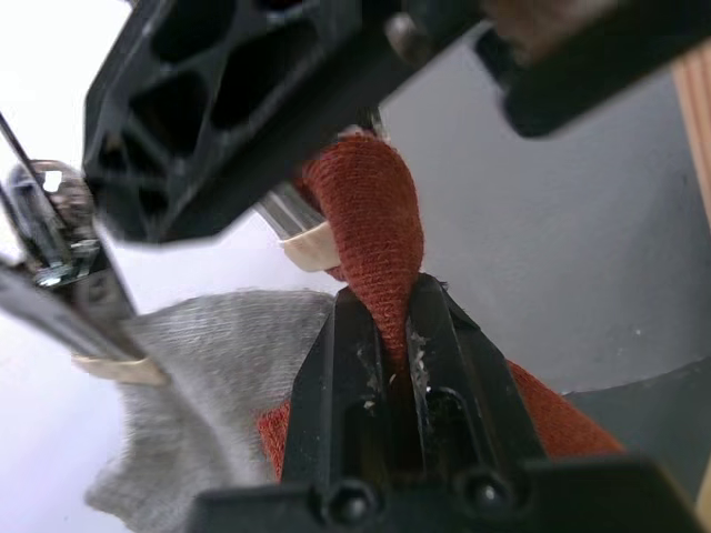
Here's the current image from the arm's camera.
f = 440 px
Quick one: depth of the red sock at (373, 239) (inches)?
I'd estimate 3.2 in.
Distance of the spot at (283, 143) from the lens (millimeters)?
I'd say 63 mm.
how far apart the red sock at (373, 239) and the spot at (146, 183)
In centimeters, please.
Around 4.0 cm, point to point.
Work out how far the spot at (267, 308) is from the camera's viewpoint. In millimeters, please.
Somewhere near 99 mm.
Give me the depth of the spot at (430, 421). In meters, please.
Close to 0.062 m.
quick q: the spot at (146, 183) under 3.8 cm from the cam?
no
